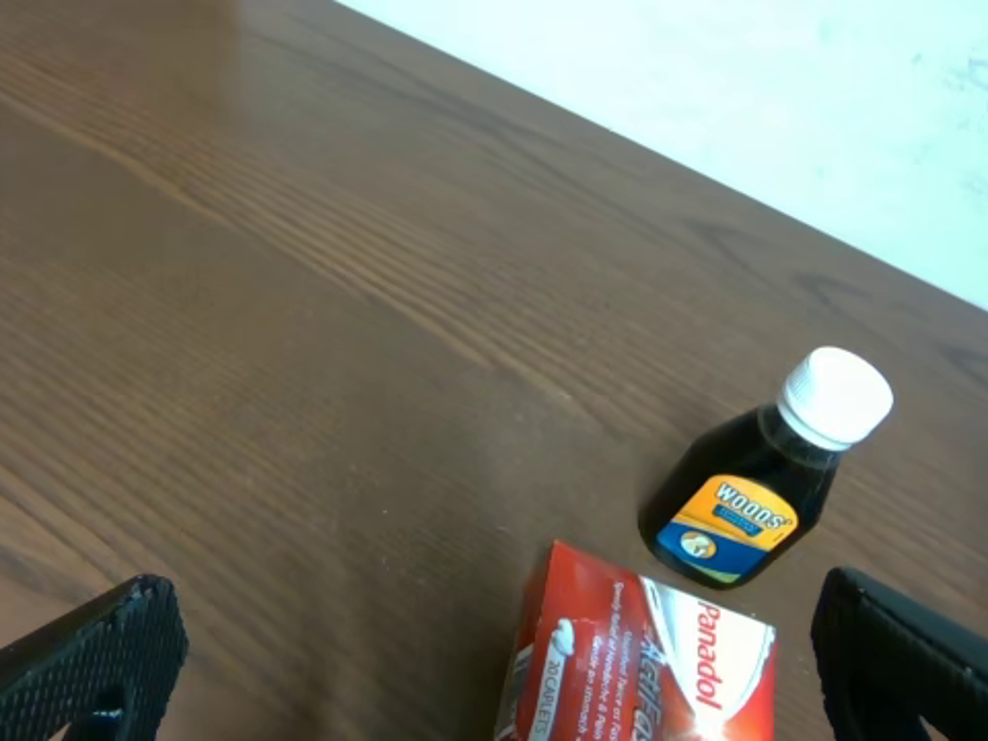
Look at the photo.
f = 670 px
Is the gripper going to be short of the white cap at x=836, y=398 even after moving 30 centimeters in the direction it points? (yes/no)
no
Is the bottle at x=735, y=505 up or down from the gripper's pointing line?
down
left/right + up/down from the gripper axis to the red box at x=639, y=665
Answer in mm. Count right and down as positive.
50, 106
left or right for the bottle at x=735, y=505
right
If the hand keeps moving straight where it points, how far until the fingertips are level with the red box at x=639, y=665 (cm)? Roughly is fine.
8
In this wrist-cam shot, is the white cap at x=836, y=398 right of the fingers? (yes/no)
yes
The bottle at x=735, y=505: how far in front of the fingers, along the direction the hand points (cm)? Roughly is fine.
13
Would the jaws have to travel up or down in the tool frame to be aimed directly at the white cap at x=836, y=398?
down
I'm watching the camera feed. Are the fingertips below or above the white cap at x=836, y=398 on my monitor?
below
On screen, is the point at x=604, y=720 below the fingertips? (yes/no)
yes
